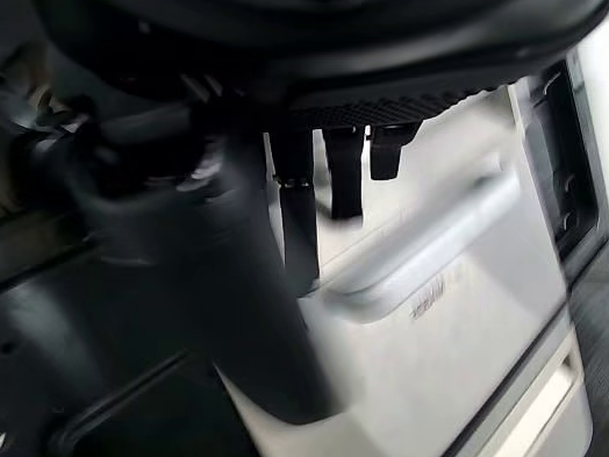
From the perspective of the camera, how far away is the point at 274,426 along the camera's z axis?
0.152 meters

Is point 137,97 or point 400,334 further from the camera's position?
point 400,334

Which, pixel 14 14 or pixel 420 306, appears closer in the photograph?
pixel 14 14

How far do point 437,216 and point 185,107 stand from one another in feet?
0.606

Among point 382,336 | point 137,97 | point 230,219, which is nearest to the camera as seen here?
point 137,97

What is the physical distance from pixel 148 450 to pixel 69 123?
137 millimetres

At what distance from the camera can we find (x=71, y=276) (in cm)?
13.5

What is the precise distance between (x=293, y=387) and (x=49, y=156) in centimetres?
12.1

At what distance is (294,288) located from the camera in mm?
140

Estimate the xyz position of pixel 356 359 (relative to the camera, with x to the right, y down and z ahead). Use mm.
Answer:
(27, 70, 190)

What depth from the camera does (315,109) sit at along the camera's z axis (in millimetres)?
67

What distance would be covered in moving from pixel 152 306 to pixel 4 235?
0.200ft

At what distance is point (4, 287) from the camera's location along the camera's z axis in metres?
0.126

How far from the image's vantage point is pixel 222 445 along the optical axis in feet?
0.506

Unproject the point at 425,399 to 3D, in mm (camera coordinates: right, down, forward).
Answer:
(72, 101, 214)

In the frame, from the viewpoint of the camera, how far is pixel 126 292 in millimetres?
144

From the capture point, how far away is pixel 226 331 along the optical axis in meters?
0.110

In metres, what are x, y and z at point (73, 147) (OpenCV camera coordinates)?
(-0.055, -0.019, 0.081)

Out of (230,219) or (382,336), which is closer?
(230,219)

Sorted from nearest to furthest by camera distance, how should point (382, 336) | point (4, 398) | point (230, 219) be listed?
point (230, 219), point (4, 398), point (382, 336)

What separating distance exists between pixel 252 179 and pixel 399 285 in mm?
122

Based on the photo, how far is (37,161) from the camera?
12.3cm

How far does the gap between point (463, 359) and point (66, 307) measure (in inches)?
8.47
